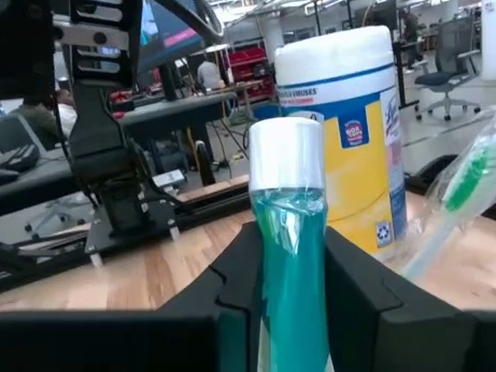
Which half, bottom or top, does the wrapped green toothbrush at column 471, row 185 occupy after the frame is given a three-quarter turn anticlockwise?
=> bottom
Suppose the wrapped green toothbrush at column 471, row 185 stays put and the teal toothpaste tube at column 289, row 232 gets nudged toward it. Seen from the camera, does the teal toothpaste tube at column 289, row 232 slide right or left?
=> right
